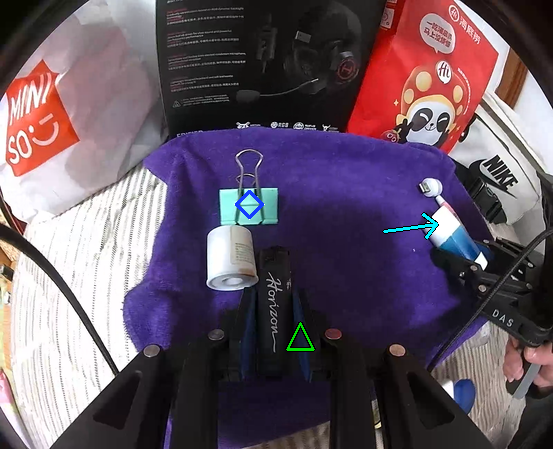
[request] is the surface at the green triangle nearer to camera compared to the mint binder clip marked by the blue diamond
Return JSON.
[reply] {"result": true}
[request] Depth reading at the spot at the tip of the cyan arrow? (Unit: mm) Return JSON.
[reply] {"result_mm": 152}
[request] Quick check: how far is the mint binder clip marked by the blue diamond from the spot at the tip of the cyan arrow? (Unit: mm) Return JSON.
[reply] {"result_mm": 168}
